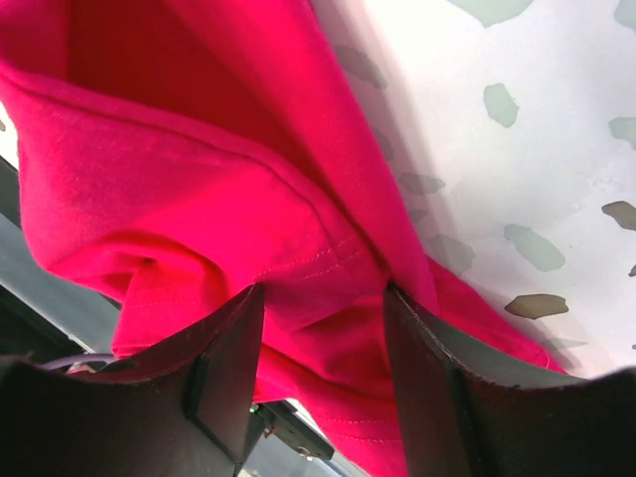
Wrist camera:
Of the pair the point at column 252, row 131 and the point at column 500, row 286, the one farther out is the point at column 500, row 286.
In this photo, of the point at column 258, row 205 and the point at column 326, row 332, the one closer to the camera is the point at column 258, row 205.
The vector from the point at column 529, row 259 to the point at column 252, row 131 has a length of 93 mm.
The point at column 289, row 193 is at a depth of 119 mm.
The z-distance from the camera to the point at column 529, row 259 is 121 mm.
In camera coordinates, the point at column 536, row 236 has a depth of 114 mm.
